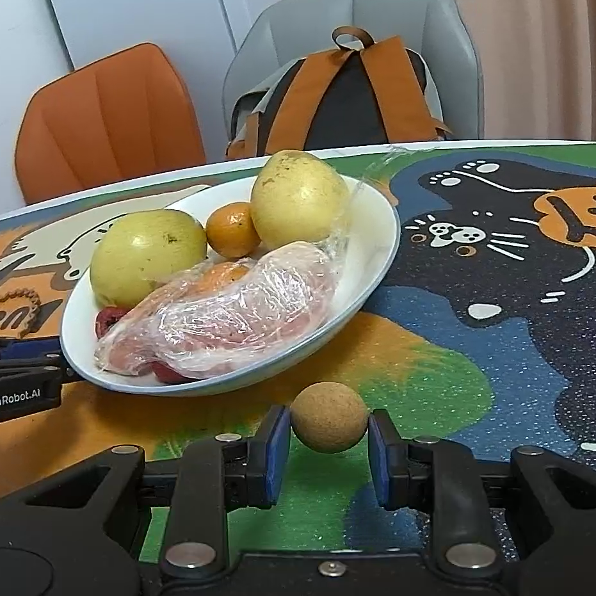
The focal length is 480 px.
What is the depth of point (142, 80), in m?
0.96
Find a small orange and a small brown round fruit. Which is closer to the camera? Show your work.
Small orange: pixel (230, 231), depth ≈ 30.1 cm
Small brown round fruit: pixel (326, 413), depth ≈ 14.1 cm
Depths: 14.1 < 30.1
Closer to the camera: small brown round fruit
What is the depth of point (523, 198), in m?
0.32
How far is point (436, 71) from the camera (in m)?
0.66
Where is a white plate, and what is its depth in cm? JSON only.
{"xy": [376, 254], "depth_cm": 24.3}
